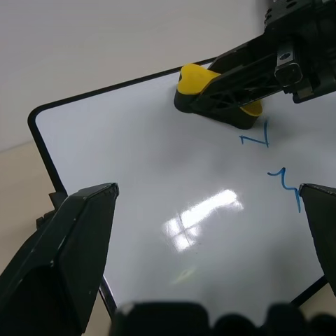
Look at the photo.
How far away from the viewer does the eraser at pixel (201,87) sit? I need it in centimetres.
20.4 centimetres

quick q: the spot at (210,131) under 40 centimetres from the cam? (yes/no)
yes

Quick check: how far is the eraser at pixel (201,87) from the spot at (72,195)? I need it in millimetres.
150 millimetres

